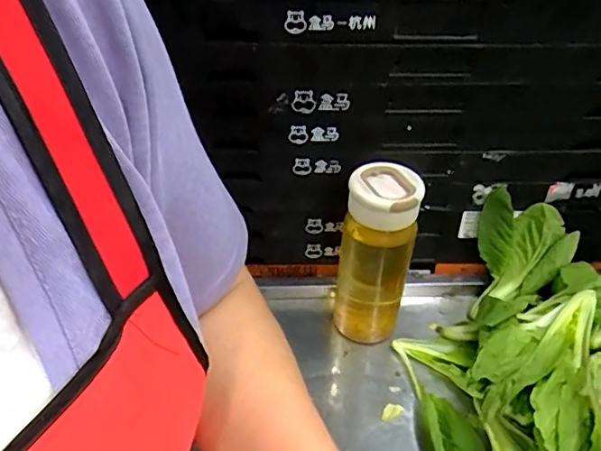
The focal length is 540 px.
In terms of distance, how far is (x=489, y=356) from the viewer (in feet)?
1.65

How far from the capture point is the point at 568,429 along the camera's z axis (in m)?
0.43

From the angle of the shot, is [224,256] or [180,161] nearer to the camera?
[180,161]

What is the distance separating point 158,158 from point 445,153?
1.298 feet

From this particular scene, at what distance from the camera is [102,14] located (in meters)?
0.22

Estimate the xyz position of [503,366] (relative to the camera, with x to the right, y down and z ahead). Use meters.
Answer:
(0.185, 0.128, 0.492)

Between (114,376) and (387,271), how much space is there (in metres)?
0.40

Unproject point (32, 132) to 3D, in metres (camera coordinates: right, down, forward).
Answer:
(-0.099, -0.034, 0.200)

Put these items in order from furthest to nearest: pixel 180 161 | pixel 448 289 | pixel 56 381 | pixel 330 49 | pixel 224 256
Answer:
pixel 448 289
pixel 330 49
pixel 224 256
pixel 180 161
pixel 56 381

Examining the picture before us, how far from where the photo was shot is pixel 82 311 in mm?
213

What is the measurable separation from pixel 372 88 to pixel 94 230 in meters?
0.38

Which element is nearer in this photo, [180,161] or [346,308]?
[180,161]

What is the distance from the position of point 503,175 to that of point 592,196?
11.9 centimetres

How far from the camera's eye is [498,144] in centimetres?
57.6

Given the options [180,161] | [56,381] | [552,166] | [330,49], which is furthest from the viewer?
[552,166]

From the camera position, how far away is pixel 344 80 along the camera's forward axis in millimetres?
524

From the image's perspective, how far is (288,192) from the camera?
0.60 m

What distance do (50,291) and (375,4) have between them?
39.6 centimetres

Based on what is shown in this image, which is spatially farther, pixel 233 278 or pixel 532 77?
pixel 532 77

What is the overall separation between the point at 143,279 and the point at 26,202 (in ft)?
0.19

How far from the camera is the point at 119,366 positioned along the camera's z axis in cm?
21.8

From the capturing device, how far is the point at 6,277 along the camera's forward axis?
0.633ft

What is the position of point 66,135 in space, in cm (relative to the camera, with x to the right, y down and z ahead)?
(-9.0, -3.4, 20.8)
